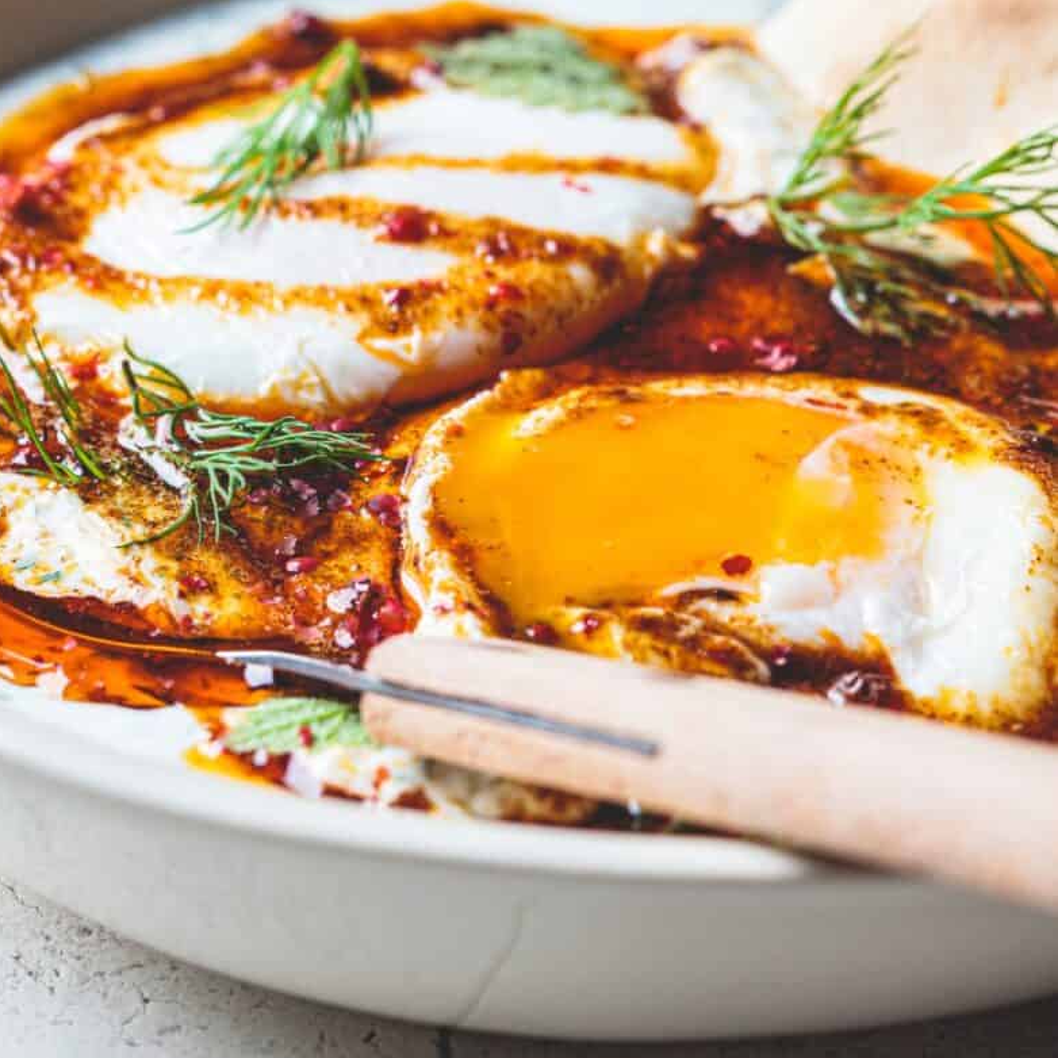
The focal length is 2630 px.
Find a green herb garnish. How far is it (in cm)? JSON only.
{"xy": [229, 445], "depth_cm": 25.7}
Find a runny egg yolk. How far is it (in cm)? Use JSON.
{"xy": [660, 495], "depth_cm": 24.1}
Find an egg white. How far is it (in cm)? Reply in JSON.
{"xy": [341, 264], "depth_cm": 27.4}
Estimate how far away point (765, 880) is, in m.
0.193
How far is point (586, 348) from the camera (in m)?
0.277
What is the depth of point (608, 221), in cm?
28.4
